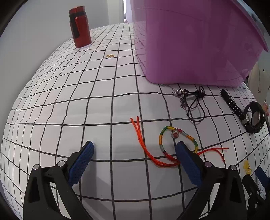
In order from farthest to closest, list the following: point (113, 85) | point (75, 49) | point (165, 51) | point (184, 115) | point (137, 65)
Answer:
point (75, 49)
point (137, 65)
point (113, 85)
point (184, 115)
point (165, 51)

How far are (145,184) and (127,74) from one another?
17.6 centimetres

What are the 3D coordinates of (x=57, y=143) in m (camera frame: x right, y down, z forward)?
(-0.107, 0.043, 0.110)

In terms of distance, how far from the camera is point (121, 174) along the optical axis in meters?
0.096

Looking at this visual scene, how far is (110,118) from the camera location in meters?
0.134

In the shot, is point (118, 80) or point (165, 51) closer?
point (165, 51)

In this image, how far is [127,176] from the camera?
95 mm

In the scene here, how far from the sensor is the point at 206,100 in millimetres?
155

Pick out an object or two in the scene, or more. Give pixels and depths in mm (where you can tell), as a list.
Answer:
- white cloth (101, 101): 150 mm
- large translucent purple plastic tub (194, 51): 106 mm
- small gold trinket (110, 55): 236 mm
- rainbow-striped cord bracelet (162, 140)
- perforated strap (232, 104)
- black band (74, 25)

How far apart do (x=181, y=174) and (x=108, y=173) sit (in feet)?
0.267

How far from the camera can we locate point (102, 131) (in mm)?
124

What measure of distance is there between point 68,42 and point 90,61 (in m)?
0.429

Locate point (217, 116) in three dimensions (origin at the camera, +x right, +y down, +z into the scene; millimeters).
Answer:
(141, 6, 136)

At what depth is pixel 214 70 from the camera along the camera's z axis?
0.136 m

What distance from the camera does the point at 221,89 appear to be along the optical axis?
0.575ft

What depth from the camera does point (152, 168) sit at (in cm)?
10.0

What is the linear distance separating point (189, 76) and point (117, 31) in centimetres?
50.2

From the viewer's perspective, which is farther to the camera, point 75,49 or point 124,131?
point 75,49
